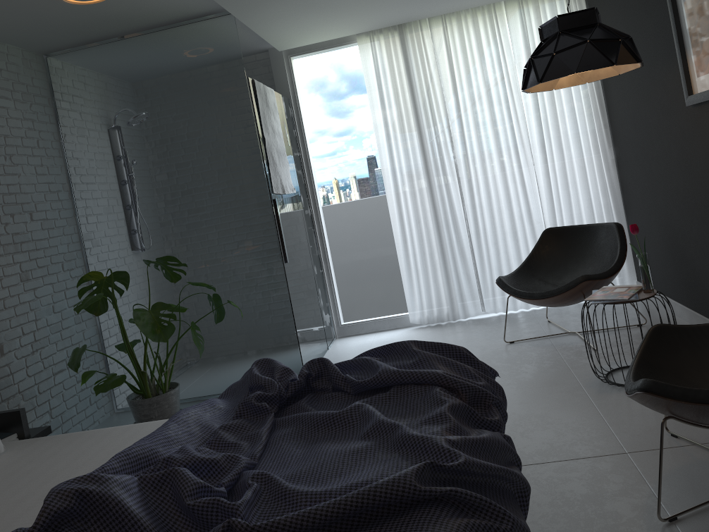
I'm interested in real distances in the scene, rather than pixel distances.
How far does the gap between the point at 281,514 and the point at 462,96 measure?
4.09 m

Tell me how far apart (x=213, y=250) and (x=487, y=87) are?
251 cm

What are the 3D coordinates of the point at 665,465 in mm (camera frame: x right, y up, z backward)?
(1158, -738, -2392)

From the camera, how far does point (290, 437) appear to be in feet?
6.38

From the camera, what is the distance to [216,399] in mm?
2329

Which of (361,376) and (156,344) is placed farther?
(156,344)

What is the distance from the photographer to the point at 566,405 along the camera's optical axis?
3107 millimetres

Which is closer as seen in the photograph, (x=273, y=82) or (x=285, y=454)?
(x=285, y=454)

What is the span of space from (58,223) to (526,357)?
3.17 m

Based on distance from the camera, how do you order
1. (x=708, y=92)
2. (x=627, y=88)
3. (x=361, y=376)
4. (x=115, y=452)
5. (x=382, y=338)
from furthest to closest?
(x=382, y=338) > (x=627, y=88) > (x=708, y=92) > (x=115, y=452) > (x=361, y=376)

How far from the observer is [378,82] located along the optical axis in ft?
16.3

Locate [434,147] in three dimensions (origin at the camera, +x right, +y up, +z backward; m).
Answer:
(0.66, 0.98, -5.07)

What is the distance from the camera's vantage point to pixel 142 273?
434 centimetres

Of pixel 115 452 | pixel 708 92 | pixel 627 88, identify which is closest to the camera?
pixel 115 452

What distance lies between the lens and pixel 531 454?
8.82 ft

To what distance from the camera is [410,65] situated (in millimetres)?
4993

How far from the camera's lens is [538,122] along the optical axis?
192 inches

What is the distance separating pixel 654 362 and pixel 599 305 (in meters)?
2.56

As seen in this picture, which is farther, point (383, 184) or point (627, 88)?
point (383, 184)

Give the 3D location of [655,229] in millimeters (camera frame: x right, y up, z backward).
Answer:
(2079, 255, -4293)

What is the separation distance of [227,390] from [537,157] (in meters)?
3.48

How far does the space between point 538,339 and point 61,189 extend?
3404mm

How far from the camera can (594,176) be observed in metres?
4.90
